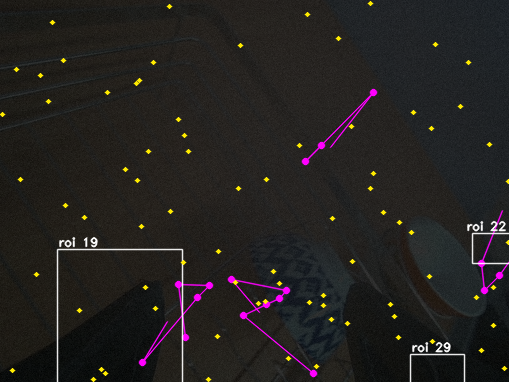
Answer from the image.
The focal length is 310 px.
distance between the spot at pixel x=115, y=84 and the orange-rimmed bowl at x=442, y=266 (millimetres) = 444
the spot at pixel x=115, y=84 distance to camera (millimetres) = 330
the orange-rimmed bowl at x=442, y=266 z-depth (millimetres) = 390
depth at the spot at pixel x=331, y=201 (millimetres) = 442
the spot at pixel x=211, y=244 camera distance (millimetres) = 320
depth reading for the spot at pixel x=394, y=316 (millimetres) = 68
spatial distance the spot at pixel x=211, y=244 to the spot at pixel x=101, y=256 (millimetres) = 104
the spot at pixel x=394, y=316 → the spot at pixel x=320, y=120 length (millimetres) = 461
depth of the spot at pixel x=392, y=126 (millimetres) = 623
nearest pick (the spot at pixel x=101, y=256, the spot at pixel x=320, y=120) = spot at pixel x=101, y=256
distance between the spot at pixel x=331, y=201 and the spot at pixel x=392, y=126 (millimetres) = 286
